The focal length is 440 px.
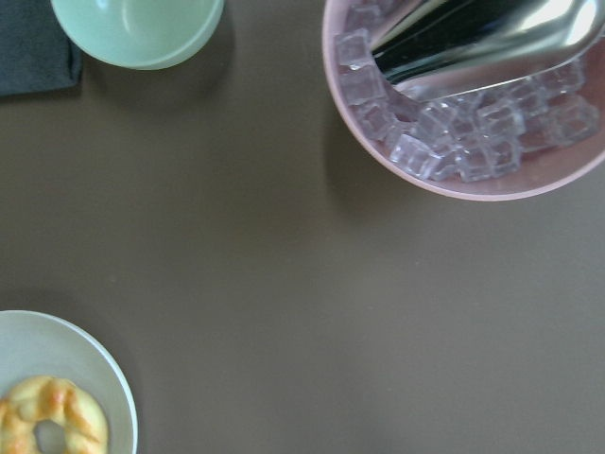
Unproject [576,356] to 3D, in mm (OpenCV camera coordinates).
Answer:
(220, 105, 351)

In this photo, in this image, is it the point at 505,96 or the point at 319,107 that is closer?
the point at 505,96

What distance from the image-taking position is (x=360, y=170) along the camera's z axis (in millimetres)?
361

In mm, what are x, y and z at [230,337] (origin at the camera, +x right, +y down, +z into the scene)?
(-63, 96, 375)

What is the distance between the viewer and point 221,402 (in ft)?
1.24

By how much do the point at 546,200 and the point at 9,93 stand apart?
465 mm

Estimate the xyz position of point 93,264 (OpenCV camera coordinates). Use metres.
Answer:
(-0.185, 0.034, 0.383)

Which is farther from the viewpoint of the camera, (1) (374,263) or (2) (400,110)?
(1) (374,263)

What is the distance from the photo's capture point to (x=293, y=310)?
369 mm

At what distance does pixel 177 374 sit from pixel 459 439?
0.802 ft

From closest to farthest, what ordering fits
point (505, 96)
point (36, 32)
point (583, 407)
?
point (505, 96) → point (583, 407) → point (36, 32)

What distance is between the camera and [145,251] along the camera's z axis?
0.38 m

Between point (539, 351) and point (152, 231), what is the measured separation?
1.104ft

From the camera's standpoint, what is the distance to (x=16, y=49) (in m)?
0.38

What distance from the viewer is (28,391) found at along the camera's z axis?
1.211 feet

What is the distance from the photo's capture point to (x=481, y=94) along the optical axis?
29.6cm

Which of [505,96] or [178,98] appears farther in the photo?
[178,98]

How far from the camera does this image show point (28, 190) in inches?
15.21

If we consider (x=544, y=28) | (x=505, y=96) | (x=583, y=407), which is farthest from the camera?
(x=583, y=407)

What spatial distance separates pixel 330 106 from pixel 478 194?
0.15 meters

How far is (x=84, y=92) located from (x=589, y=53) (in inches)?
15.46

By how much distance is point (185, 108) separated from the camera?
0.37 metres

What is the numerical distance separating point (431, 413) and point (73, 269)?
0.33 m
